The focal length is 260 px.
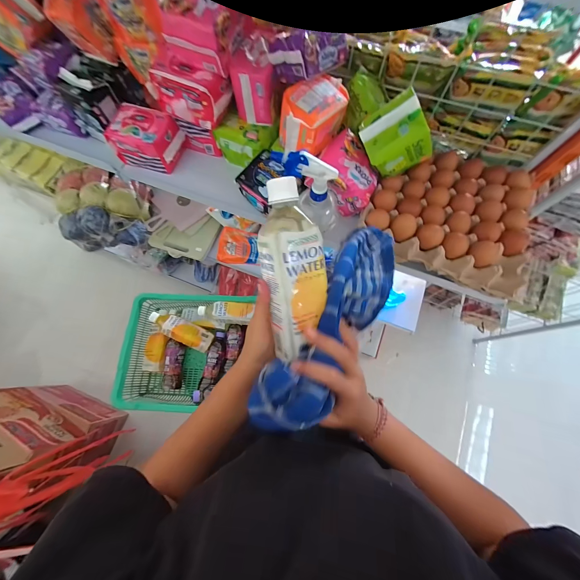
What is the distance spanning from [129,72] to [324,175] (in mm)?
522

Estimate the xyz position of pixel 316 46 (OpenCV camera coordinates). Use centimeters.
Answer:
(4.2, -38.1, 40.1)

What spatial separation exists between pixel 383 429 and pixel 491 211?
44.1 centimetres

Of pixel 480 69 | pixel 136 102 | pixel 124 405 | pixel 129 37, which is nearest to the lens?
pixel 480 69

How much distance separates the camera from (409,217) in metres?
0.462

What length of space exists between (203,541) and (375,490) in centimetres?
14.1

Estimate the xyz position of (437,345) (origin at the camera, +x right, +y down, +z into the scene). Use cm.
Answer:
(76.1, 28.6, 132.1)

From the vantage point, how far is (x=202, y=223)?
95.5 cm

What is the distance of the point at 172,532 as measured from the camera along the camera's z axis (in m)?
0.201

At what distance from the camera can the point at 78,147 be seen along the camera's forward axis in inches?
24.22

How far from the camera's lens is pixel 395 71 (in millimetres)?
474

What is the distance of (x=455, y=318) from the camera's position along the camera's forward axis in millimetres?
1239

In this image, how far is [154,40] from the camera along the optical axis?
1.588 ft

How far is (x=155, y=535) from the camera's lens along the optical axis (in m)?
0.205

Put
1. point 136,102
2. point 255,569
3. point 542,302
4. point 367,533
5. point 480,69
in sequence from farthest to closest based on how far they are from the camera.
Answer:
point 542,302, point 136,102, point 480,69, point 367,533, point 255,569

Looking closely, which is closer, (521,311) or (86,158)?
(86,158)

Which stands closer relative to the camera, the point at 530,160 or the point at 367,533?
the point at 367,533

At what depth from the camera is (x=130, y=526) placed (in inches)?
8.18

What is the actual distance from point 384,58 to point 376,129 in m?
0.166

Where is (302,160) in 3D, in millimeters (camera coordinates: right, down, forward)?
(20, -197, 390)

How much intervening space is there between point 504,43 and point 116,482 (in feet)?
2.789

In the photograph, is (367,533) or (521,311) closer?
(367,533)

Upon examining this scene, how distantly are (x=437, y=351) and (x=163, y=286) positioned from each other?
62.02 inches
